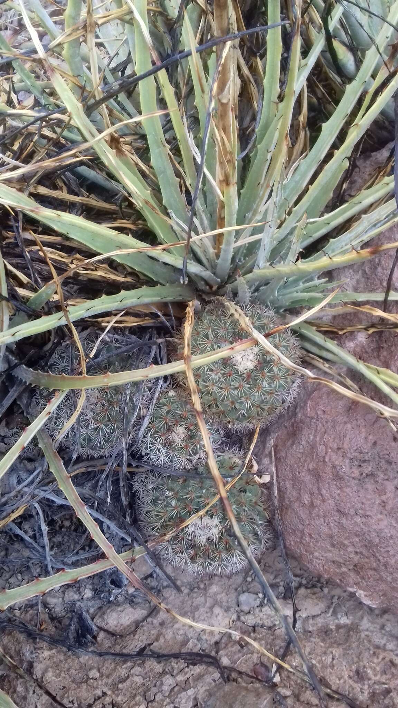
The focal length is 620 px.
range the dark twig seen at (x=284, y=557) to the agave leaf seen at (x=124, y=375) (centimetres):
18
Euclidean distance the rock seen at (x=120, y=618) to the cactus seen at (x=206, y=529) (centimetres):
9
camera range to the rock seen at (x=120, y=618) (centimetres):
43
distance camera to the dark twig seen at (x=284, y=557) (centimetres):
42
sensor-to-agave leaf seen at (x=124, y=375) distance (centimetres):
34
